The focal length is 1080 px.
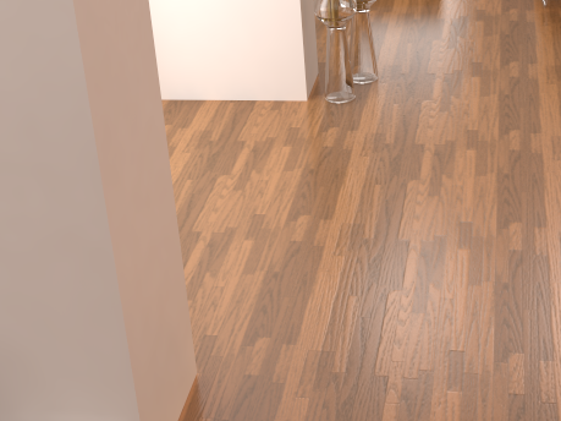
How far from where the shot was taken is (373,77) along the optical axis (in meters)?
5.38

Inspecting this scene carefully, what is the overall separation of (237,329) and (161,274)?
0.65 meters

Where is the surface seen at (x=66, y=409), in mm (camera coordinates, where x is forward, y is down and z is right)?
(2959, 533, -577)

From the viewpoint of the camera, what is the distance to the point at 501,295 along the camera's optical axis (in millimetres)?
3719

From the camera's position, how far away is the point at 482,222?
414cm

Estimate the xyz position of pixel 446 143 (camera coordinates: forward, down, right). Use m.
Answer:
(4.73, -0.29, 0.72)

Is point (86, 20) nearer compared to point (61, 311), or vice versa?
point (86, 20)

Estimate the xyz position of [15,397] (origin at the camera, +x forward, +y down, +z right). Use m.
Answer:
(2.97, 0.50, -0.72)

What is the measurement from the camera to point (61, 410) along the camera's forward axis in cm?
296

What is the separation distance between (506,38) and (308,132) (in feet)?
4.83

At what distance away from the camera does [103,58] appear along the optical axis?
255 centimetres

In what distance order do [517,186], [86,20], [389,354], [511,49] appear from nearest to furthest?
[86,20] < [389,354] < [517,186] < [511,49]

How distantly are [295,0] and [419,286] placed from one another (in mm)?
1773

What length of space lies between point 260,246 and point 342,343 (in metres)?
0.68

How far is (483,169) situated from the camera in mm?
4506

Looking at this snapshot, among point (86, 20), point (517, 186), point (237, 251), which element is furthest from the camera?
point (517, 186)

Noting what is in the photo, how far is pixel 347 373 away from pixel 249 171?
1433 millimetres

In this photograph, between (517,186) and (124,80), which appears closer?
(124,80)

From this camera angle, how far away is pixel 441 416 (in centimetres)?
321

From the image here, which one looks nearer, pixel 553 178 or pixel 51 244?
pixel 51 244

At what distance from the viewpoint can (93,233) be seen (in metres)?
2.65

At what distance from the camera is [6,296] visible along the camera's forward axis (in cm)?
281

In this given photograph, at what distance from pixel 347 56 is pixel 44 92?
2808 mm
